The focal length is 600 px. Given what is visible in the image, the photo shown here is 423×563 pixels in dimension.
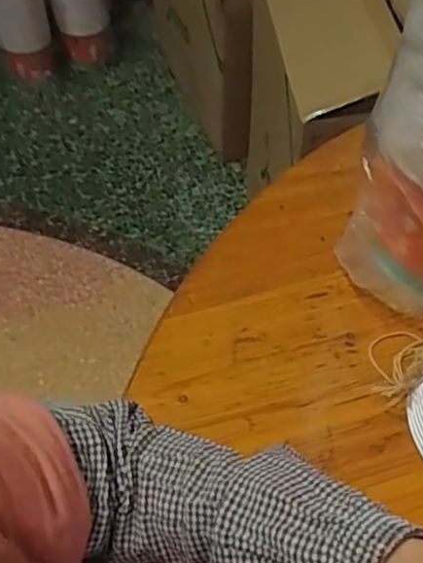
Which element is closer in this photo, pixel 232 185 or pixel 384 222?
pixel 384 222

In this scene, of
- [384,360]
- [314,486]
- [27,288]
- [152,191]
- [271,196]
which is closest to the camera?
[314,486]

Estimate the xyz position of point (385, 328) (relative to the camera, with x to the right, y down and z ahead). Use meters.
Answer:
(0.162, 0.043, 0.553)

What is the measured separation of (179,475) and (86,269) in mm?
1224

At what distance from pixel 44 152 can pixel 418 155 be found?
55.05 inches

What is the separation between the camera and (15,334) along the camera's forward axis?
55.83 inches

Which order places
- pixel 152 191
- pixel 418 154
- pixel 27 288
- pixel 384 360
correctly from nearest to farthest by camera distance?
pixel 418 154 → pixel 384 360 → pixel 27 288 → pixel 152 191

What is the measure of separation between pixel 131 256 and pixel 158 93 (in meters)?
0.659

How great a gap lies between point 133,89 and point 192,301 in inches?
57.74

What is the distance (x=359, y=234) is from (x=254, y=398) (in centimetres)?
18.0

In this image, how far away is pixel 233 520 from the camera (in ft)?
1.022

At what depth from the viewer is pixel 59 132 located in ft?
5.632

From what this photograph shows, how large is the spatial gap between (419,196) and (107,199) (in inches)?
51.67

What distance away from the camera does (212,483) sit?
1.118ft

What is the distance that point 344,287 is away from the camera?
58.5cm

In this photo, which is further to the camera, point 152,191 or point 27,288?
point 152,191

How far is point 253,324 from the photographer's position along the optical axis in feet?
1.818

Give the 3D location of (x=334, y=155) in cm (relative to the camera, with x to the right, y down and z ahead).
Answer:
(14.3, -14.7, 71.2)

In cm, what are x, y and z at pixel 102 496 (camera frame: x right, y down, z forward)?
(-6.4, 12.7, 35.3)

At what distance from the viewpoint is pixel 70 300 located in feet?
4.912

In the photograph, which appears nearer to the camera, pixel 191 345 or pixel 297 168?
pixel 191 345

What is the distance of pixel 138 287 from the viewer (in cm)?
152.2

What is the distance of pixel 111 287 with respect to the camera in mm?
1516
